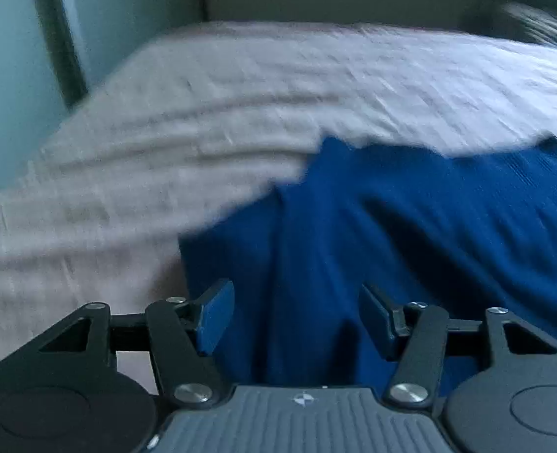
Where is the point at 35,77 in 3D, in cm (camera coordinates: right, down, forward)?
(-53.9, -31.2, 62.2)

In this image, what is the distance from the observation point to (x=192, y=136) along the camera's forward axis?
32.5cm

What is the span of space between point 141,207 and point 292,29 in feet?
1.460

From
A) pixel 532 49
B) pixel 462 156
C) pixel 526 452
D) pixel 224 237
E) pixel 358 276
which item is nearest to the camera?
pixel 526 452

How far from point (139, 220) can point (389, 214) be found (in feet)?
0.570

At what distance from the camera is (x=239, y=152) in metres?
0.301

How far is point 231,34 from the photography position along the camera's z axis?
0.546m

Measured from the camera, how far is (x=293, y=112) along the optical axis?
34.5 cm

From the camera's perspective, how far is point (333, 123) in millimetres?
326

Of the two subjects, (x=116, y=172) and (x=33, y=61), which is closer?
(x=116, y=172)

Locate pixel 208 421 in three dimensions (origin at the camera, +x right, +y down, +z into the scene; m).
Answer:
(-0.012, 0.034, 0.056)

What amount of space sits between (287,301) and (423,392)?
12.4cm

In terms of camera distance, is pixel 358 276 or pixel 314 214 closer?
pixel 358 276

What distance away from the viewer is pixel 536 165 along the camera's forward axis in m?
0.260

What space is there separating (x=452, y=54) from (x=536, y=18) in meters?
0.737

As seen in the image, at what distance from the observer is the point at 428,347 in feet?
0.250

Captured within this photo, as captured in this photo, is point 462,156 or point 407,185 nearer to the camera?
point 407,185

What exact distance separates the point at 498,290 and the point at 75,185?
0.331 m

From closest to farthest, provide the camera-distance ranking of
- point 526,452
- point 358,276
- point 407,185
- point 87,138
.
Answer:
1. point 526,452
2. point 358,276
3. point 407,185
4. point 87,138

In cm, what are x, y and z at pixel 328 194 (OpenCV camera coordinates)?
(3.3, -2.1, 23.9)

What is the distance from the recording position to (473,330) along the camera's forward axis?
3.40 inches

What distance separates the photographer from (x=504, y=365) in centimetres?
6.3

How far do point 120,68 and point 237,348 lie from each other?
0.492 meters
